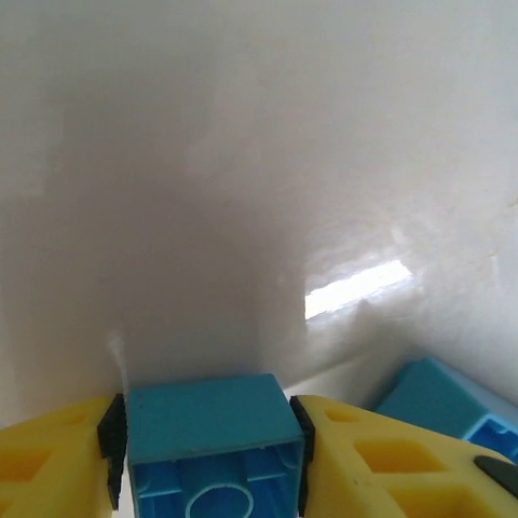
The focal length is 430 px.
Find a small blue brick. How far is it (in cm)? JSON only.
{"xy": [216, 447], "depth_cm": 7.4}
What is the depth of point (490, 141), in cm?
8.5
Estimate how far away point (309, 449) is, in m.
0.078
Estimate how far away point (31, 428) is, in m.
0.075
